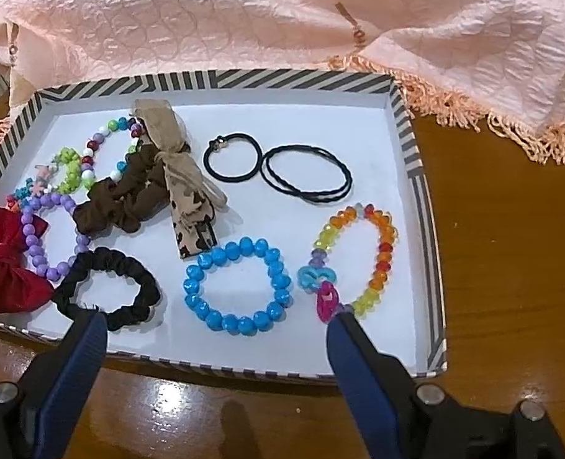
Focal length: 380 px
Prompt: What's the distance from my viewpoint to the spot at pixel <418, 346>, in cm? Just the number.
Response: 20.3

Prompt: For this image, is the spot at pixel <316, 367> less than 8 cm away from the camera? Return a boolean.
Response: False

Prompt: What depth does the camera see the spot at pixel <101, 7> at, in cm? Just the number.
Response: 29.7

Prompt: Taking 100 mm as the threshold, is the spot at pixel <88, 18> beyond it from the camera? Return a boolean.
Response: True

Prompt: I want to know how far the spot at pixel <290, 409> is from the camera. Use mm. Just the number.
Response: 191

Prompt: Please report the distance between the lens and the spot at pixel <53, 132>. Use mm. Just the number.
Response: 312

